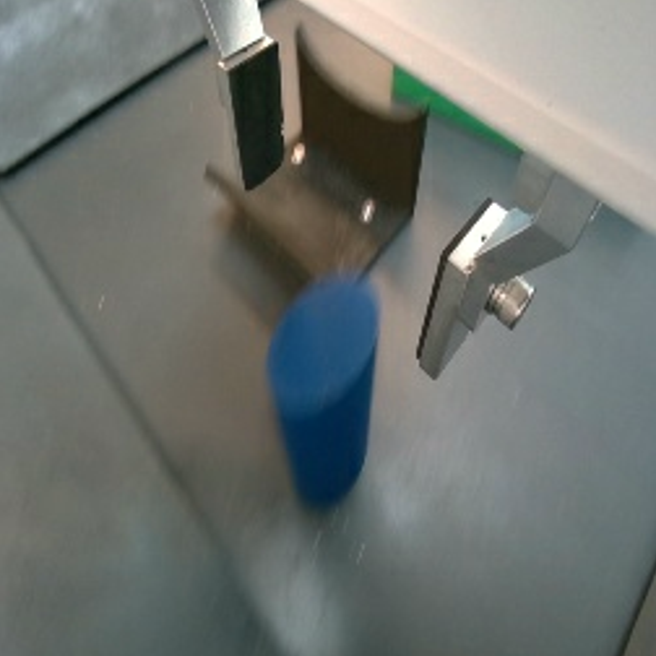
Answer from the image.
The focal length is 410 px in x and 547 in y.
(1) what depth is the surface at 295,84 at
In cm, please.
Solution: About 40.2 cm from the camera.
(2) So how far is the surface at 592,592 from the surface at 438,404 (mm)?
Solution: About 103 mm, straight-line.
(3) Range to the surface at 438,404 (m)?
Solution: It's 0.254 m away.
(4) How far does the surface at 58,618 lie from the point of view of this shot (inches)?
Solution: 6.1 in or so.
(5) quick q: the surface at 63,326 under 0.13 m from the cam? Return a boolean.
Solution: false
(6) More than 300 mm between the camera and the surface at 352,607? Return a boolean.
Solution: false
